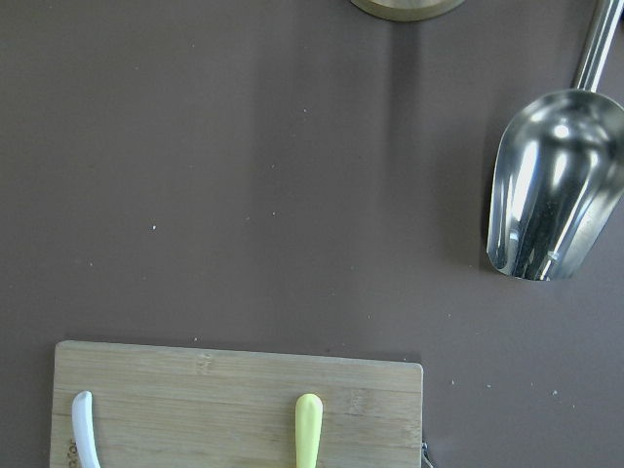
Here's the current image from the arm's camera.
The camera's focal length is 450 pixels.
Is the point at (360, 64) less than 60 cm away from where the picture was taken?
yes
For the point at (521, 442) and the point at (58, 48), which is farther from the camera? Reply in plain English.
I think the point at (58, 48).
The point at (178, 362) — depth? Round it. Reply in plain English.
39 cm, roughly.
What's the camera's distance to the point at (39, 19)? Round it. Reply in plain English.
45 cm from the camera.
how far away is the point at (139, 250) from the camera in this shot
Round it. Reply in plain English.
Close to 42 cm.
i need the depth for the point at (198, 52)
Round it. Reply in plain English.
I'd say 42 cm.
The point at (521, 442) and the point at (178, 362): distance? Round it. Reply in plain English.
roughly 29 cm
